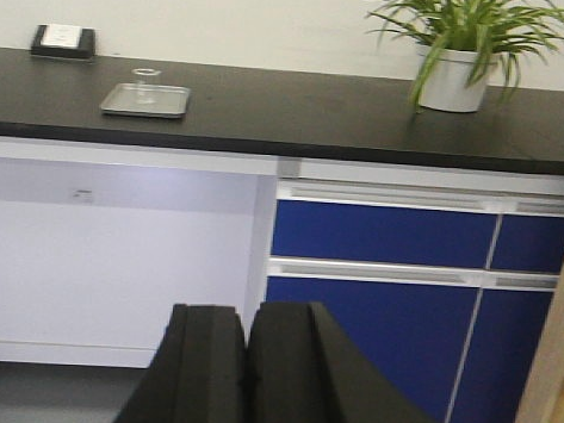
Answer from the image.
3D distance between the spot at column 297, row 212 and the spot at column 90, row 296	2 feet.
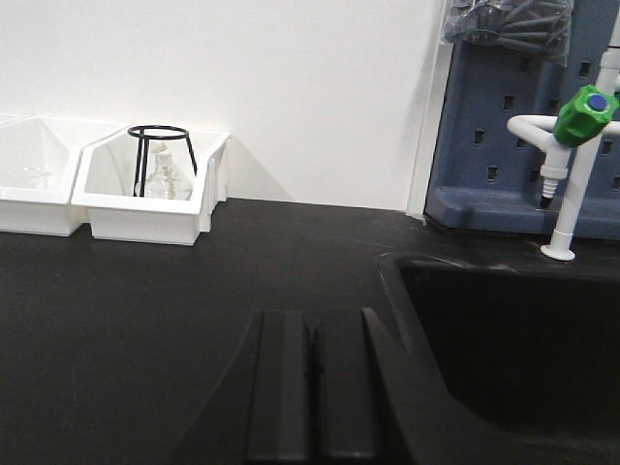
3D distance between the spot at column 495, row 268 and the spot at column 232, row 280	1 foot.
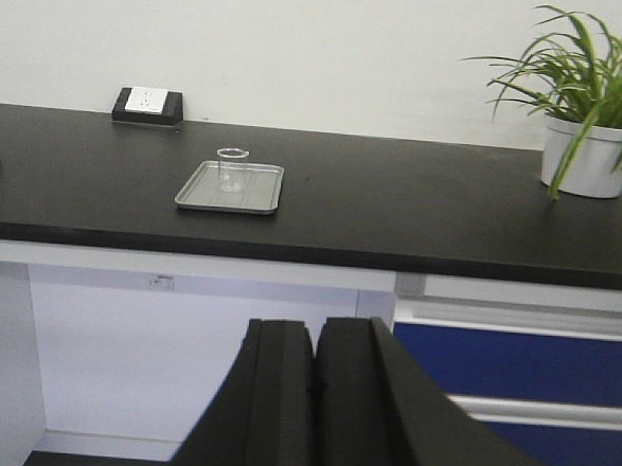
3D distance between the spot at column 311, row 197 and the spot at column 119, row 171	1 foot.
